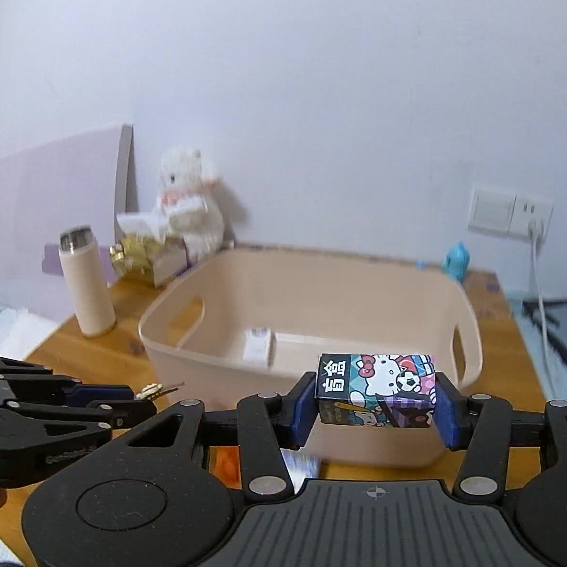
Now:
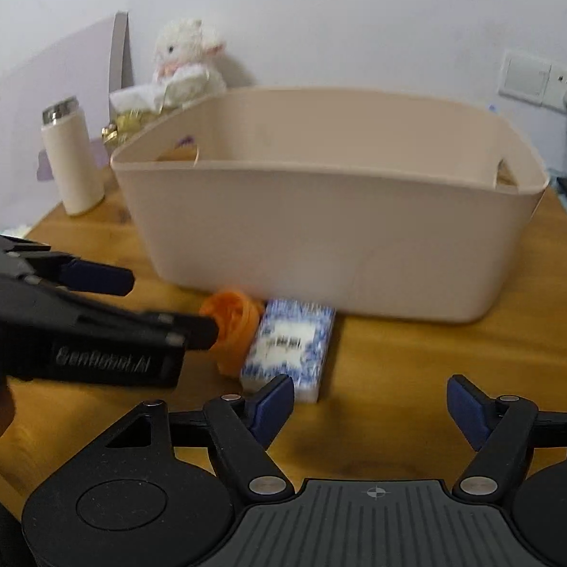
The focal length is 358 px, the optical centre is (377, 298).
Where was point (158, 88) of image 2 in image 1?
[162, 218]
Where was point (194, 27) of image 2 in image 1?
[193, 158]
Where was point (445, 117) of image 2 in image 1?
[411, 284]
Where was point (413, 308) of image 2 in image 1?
[381, 459]
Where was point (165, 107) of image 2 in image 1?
[168, 236]
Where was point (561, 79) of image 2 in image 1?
[525, 207]
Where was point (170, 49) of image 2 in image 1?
[172, 178]
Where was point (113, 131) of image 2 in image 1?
[120, 252]
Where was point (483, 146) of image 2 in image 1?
[443, 309]
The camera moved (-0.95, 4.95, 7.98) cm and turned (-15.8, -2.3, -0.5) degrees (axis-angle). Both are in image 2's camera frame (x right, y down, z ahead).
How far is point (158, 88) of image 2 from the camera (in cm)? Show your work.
Same point in image 1: (162, 218)
Lens distortion: too large to triangulate
Estimated depth ≈ 42.8 cm
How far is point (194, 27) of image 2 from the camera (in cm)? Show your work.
Same point in image 1: (193, 158)
Lens distortion: too large to triangulate
Estimated depth ≈ 43.0 cm
